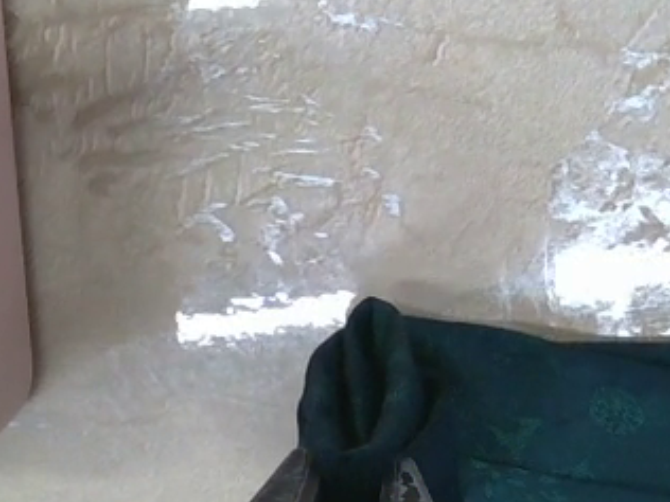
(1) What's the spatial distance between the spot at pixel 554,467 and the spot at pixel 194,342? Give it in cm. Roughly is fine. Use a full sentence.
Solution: A straight line from the spot at pixel 554,467 to the spot at pixel 194,342 would be 9 cm long.
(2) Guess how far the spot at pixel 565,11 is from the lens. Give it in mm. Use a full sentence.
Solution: The camera is separated from the spot at pixel 565,11 by 170 mm.
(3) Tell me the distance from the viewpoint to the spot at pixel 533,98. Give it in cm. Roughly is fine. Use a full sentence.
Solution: The depth of the spot at pixel 533,98 is 18 cm.
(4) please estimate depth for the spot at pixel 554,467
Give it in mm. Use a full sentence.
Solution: From where the picture was taken, the spot at pixel 554,467 is about 191 mm away.
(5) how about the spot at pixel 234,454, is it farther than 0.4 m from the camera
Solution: Nope
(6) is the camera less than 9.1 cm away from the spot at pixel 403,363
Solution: Nope
